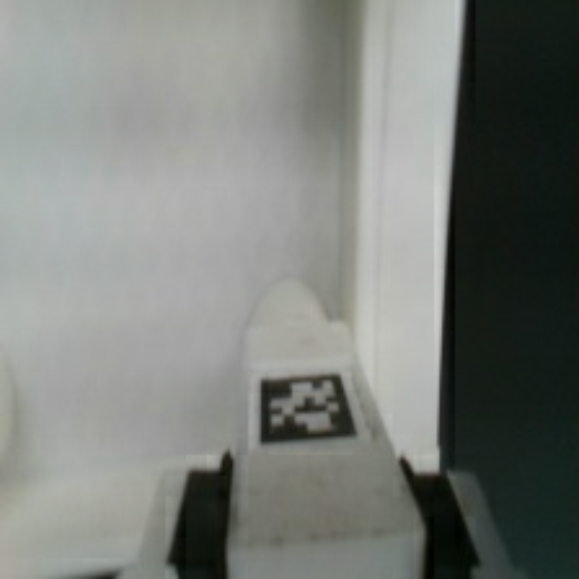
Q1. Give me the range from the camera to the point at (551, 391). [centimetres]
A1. ~16.7 centimetres

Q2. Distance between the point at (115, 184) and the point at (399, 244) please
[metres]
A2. ~0.095 metres

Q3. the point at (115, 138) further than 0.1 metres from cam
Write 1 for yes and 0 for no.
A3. 1

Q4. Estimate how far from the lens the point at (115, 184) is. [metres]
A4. ~0.139 metres

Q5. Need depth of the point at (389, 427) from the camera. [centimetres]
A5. ~13.4 centimetres

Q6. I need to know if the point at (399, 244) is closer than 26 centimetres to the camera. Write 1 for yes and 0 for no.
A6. 1

